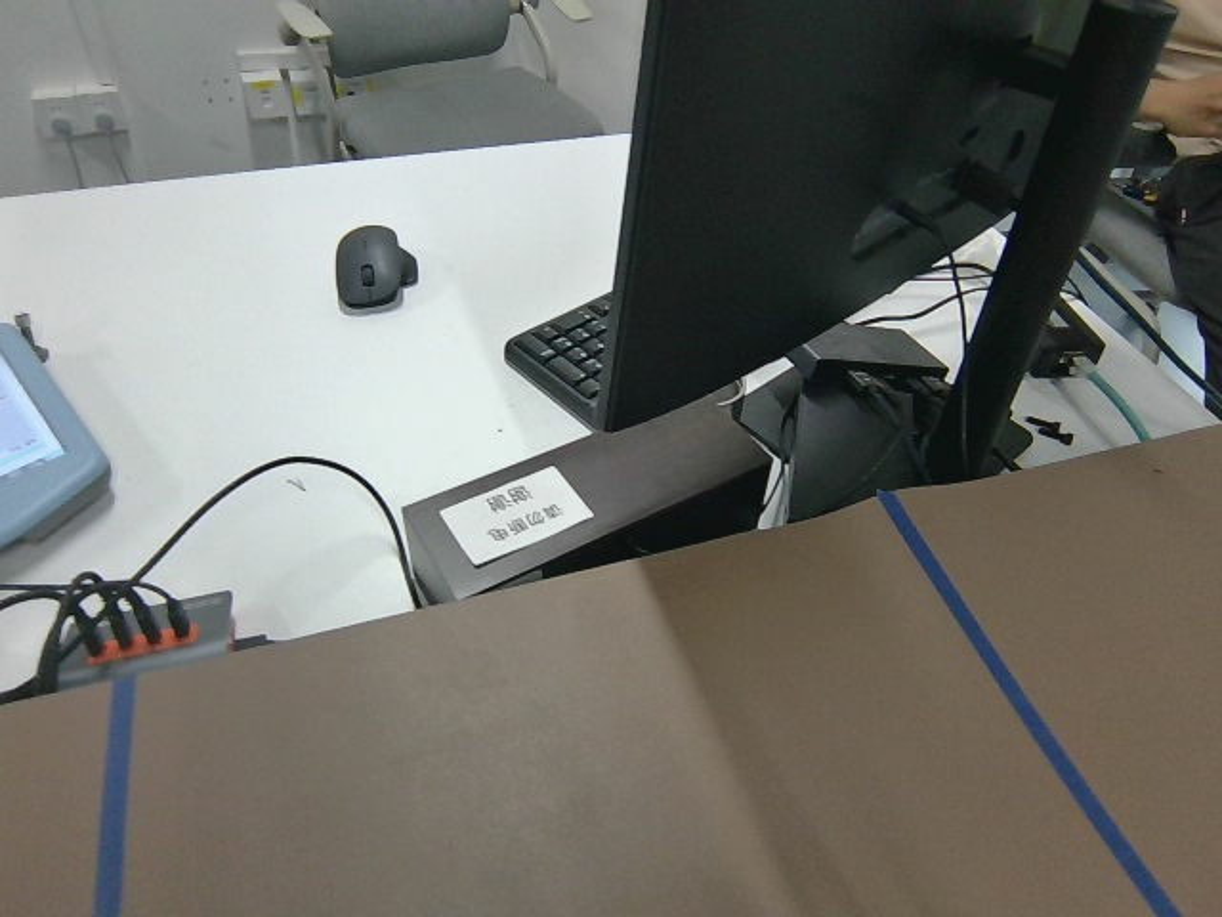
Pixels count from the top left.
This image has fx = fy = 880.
The true width of the computer mouse @ 375,268 is 7 cm.
The distance of the computer mouse @ 375,268 from the keyboard @ 558,354 is about 19 cm.
